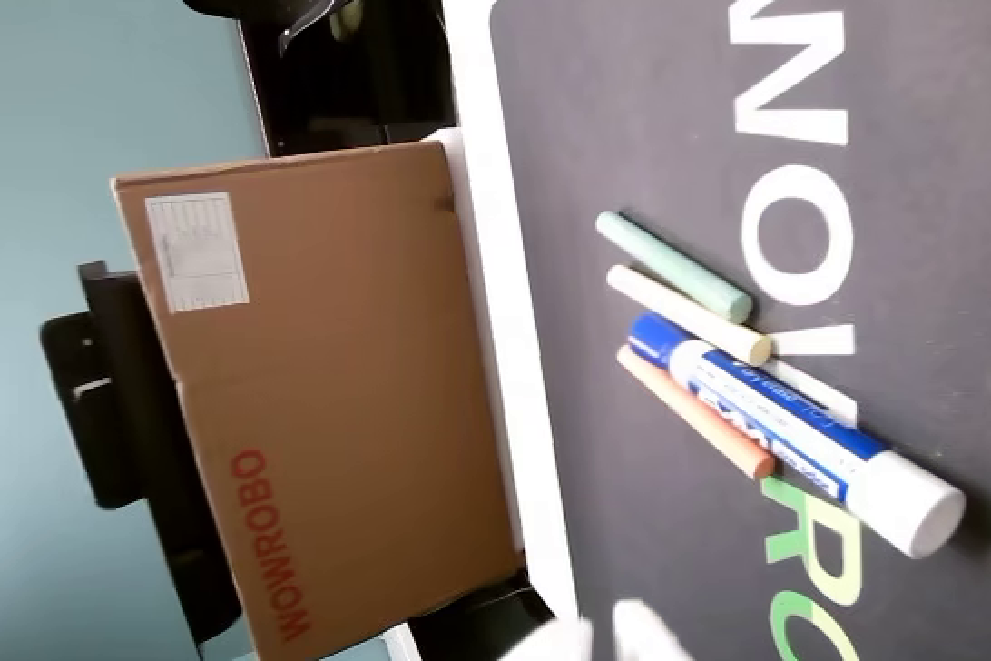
1. Which one is more in the foreground, the cardboard box or the blue marker?
(1) the cardboard box (2) the blue marker
2
2. Estimate the physical length of the cardboard box from the picture.
(1) 194 millimetres (2) 390 millimetres
2
